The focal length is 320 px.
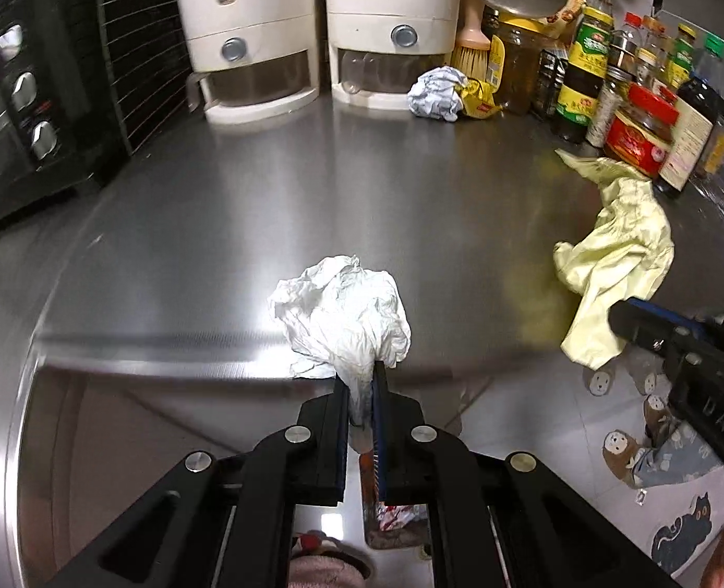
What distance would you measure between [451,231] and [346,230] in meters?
0.080

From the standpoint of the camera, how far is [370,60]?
0.920 feet

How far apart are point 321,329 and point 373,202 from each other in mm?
163

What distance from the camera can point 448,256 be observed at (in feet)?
0.705

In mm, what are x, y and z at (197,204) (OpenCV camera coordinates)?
(-152, -84, 261)

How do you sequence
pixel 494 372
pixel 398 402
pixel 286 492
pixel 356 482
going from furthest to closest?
1. pixel 494 372
2. pixel 356 482
3. pixel 398 402
4. pixel 286 492

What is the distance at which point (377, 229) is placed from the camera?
0.233 m

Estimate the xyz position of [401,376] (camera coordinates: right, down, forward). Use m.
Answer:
(0.020, 0.042, 0.159)

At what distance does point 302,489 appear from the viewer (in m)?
0.062

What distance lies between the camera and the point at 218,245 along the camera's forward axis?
0.223 metres

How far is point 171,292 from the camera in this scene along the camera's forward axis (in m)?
0.193

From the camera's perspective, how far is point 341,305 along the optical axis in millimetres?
123

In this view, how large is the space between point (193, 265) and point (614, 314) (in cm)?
26.5

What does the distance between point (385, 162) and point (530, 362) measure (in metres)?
0.225

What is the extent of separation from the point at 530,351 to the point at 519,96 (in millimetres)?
324

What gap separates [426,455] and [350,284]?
0.246 feet

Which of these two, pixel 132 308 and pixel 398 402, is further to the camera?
pixel 132 308

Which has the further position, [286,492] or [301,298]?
[301,298]

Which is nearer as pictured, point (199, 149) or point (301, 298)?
point (301, 298)

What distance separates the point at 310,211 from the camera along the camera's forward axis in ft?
0.814

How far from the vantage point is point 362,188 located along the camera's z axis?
0.268m

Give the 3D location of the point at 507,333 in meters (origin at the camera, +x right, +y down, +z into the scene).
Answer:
(0.086, 0.023, 0.174)

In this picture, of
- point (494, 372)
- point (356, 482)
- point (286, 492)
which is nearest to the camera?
point (286, 492)
